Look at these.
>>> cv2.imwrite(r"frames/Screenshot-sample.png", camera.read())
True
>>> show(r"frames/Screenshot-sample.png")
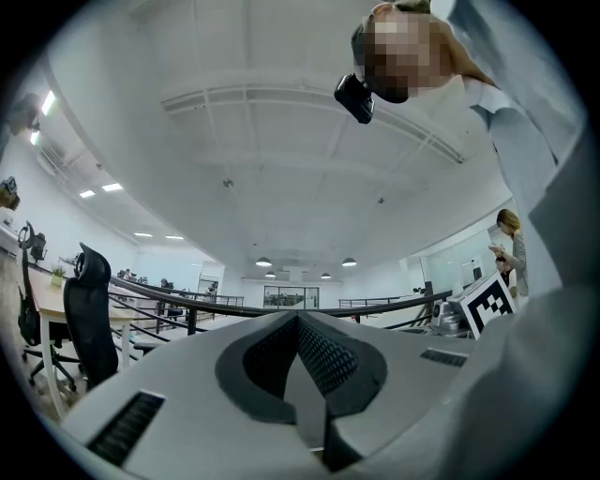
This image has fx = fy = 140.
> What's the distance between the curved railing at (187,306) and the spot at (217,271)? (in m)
4.92 m.
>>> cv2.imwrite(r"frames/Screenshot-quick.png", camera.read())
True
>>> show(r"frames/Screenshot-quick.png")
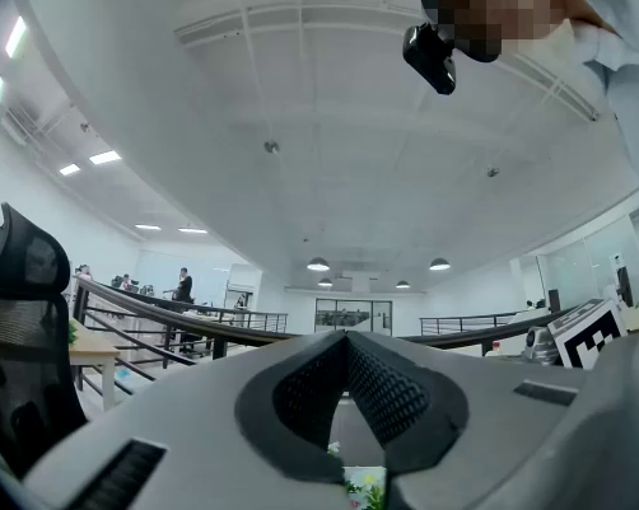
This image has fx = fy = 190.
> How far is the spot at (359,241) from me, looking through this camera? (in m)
5.91 m.
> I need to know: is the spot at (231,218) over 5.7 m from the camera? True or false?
False.
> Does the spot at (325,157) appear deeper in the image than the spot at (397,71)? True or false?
True.
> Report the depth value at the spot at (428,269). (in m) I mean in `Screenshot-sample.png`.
4.40 m.
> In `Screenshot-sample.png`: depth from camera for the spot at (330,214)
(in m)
4.28 m.
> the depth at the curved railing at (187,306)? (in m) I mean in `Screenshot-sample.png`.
0.94 m.
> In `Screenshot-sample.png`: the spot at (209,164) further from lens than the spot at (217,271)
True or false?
False.
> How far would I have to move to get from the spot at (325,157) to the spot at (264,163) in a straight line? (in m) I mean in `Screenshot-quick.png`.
1.16 m.
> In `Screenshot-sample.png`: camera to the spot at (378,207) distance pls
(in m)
3.89 m.
